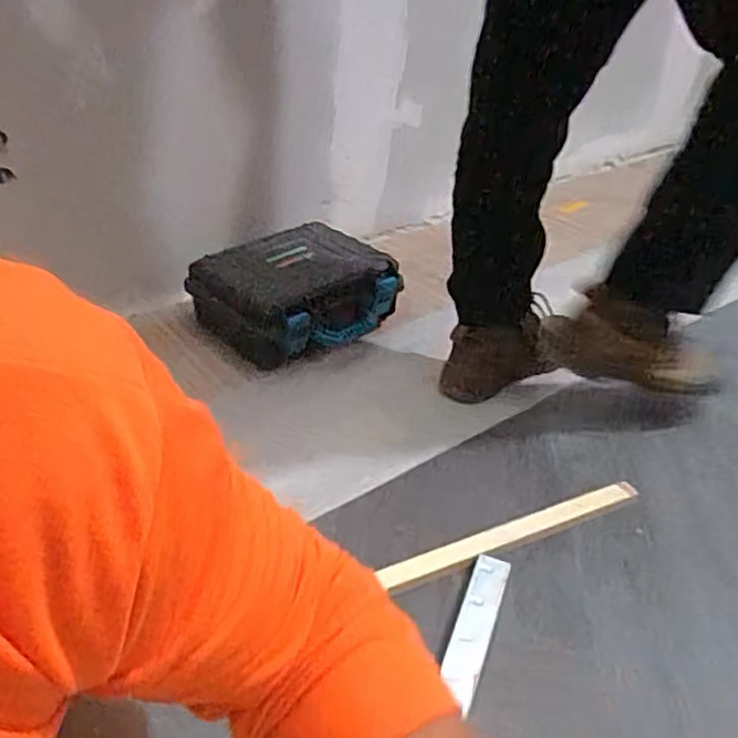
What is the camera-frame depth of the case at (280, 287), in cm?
126.1
